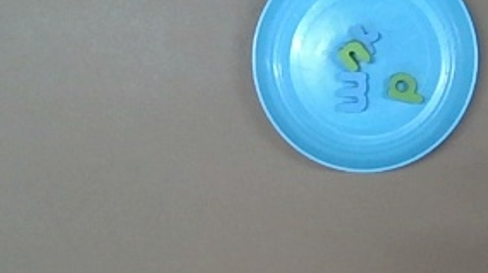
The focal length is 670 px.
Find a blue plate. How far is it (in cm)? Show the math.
Location: (303, 95)
Endpoints: (251, 59), (478, 59)
Size in pixels = 478 − 251 = 227 px
Physical size ≈ 20.1 cm
Depth = focal length × physical size ÷ size in pixels = 670 × 20.1 ÷ 227 = 59.3 cm
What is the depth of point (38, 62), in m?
0.617
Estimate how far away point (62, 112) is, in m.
0.623
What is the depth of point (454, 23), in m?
0.590
